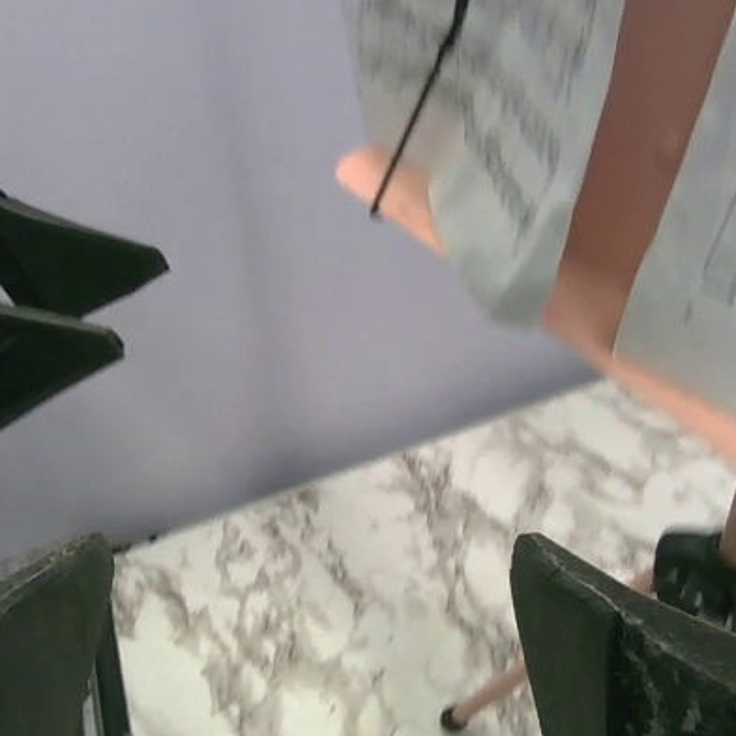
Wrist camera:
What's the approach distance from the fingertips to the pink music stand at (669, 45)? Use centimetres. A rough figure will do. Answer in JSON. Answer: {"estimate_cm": 13}
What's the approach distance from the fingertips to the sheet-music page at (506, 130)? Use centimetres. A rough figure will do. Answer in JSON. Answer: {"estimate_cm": 15}
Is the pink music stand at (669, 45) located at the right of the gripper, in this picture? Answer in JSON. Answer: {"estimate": true}
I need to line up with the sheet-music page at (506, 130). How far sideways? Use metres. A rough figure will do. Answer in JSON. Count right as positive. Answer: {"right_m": 0.06}
